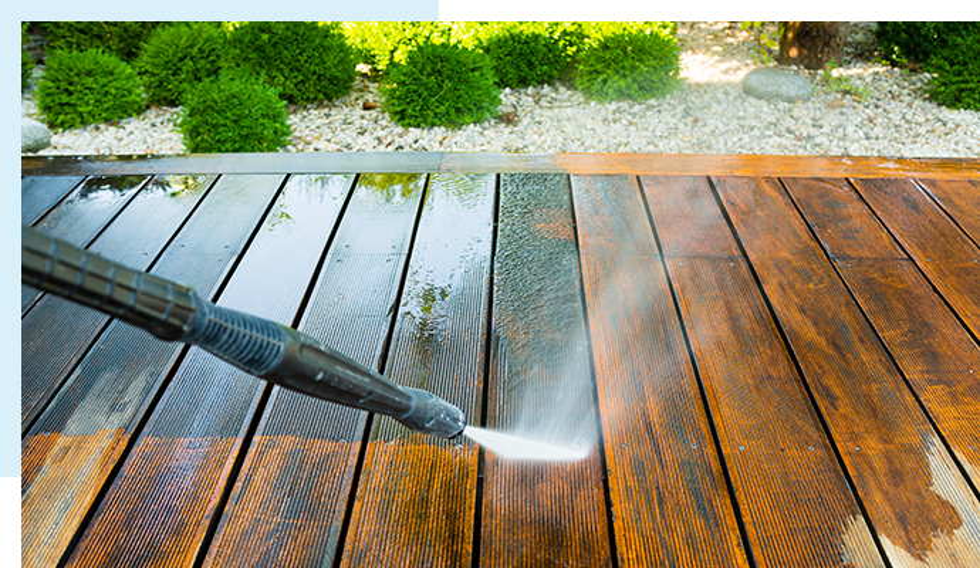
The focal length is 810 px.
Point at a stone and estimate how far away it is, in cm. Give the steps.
Pixel: (777, 85)
Edges: (742, 81), (813, 90)
Apparent size = √((813 - 742)² + (90 - 81)²) = 72 px
Real size ≈ 33.9 cm
Depth = focal length · real size / apparent size = 810 · 33.9 / 72 = 381.4 cm
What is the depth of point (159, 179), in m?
2.360
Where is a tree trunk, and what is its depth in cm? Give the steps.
Pixel: (813, 43)
Edges: (780, 47), (847, 37)
Apparent size = √((847 - 780)² + (47 - 37)²) = 68 px
Real size ≈ 33.9 cm
Depth = focal length · real size / apparent size = 810 · 33.9 / 68 = 403.8 cm
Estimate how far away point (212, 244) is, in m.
2.092
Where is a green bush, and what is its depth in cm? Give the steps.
Pixel: (294, 57)
Edges: (227, 41), (355, 74)
Apparent size = √((355 - 227)² + (74 - 41)²) = 132 px
Real size ≈ 60.4 cm
Depth = focal length · real size / apparent size = 810 · 60.4 / 132 = 370.6 cm
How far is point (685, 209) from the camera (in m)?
2.218
